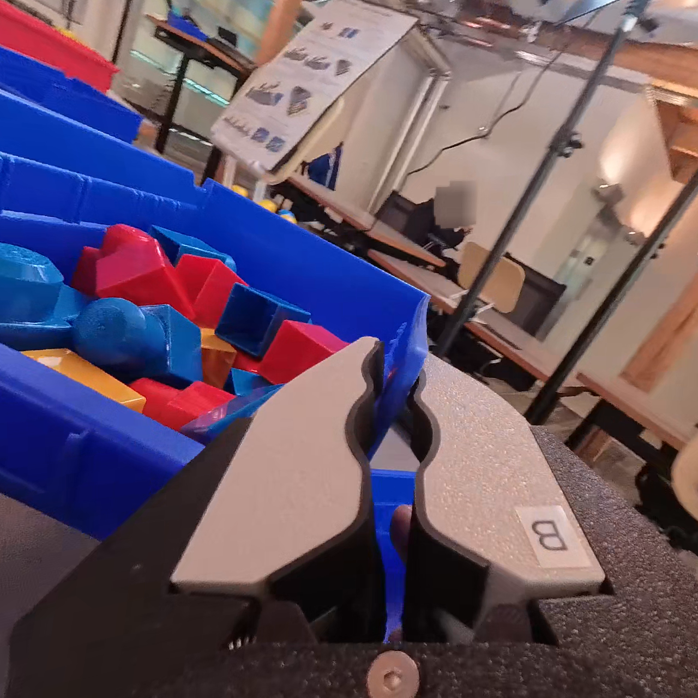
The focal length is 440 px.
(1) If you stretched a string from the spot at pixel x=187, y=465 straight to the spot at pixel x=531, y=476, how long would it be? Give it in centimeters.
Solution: 6.5
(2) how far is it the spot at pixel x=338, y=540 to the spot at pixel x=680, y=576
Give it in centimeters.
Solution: 5.2
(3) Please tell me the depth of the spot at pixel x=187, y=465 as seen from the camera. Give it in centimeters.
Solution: 8.6
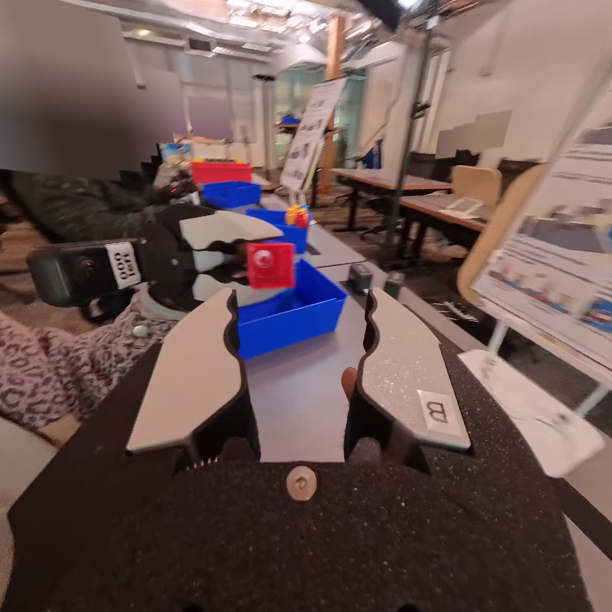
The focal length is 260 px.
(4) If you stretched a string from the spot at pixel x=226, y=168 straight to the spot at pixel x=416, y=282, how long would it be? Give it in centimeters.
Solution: 181.7
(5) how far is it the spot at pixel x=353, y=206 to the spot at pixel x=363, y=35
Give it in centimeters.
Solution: 310.5
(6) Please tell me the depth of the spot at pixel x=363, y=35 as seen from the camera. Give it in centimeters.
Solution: 411.1
